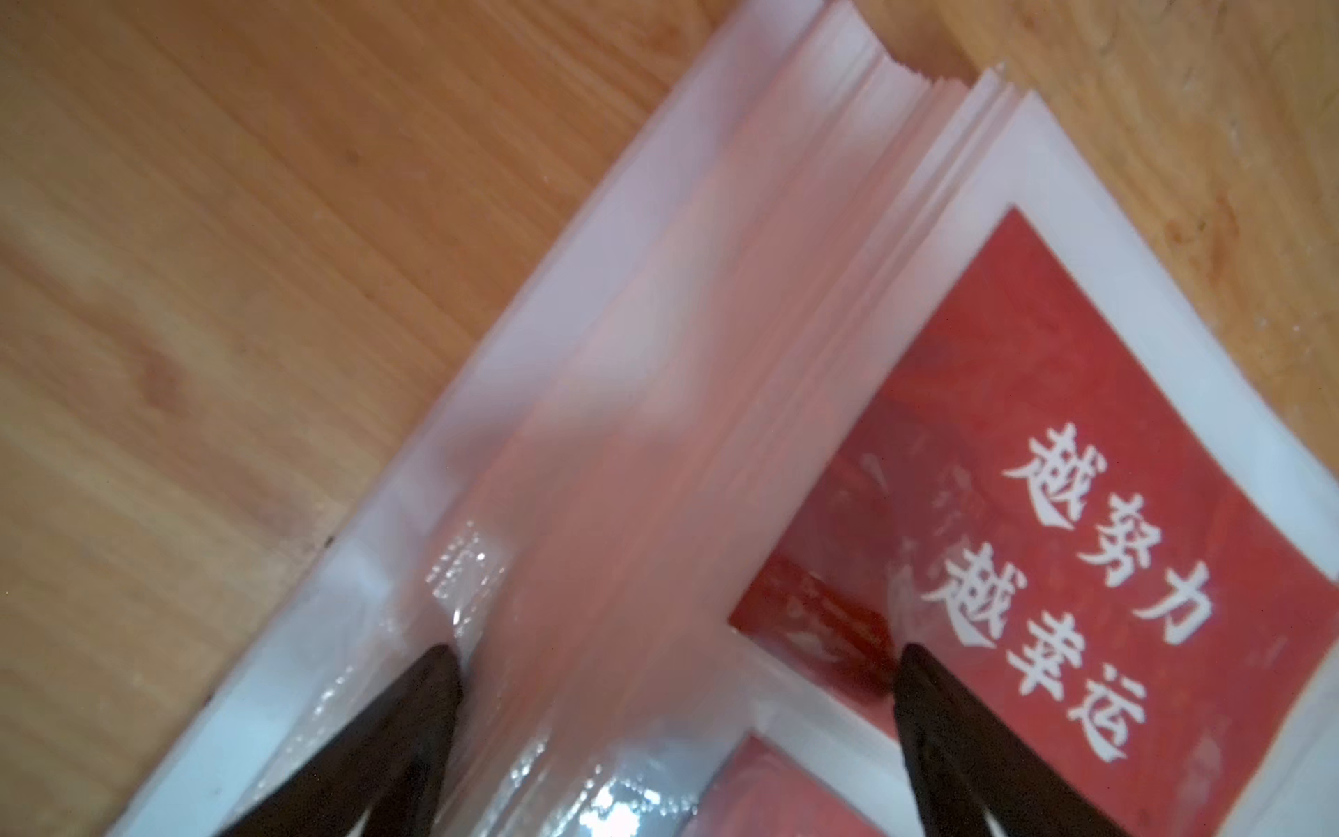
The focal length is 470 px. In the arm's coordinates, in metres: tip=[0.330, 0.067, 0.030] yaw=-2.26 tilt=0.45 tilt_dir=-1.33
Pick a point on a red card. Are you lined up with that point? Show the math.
Red card: pixel (1020, 513)
Where the gripper would land: (671, 675)
Gap right in the picture: about 0.074 m
Gap up in the picture: about 0.028 m
Picture right, in the arm's axes = (cos(yaw), sin(yaw)) = (cos(-2.26), sin(-2.26)) = (-0.636, -0.772)
Picture up, in the arm's axes = (-sin(yaw), cos(yaw)) = (0.772, -0.636)
Move = gap right * picture right + gap up * picture up = 0.074 * (-0.636, -0.772) + 0.028 * (0.772, -0.636) = (-0.025, -0.075) m
Target = tip + move = (0.330, 0.067) + (-0.025, -0.075) = (0.305, -0.008) m
Length of the move = sqrt((-0.025)^2 + (-0.075)^2) = 0.079 m
Lined up (within 0.02 m)? 0.079 >= 0.02, so no
